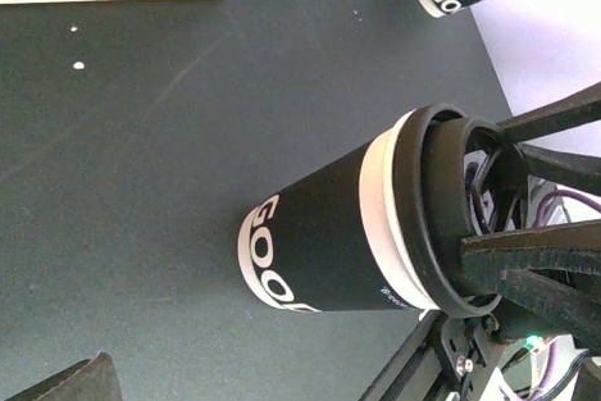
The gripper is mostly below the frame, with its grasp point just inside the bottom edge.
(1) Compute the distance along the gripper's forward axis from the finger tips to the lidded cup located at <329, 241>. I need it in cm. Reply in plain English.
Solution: The fingertips would draw level with the lidded cup located at <329, 241> after a forward move of 11.0 centimeters.
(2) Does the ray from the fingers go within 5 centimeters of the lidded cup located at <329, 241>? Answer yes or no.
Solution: yes
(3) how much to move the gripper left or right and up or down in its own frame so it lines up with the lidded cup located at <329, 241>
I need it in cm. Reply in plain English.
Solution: To center the lidded cup located at <329, 241> on the tool axis, the gripper moves 0.8 centimeters left and 2.7 centimeters down.
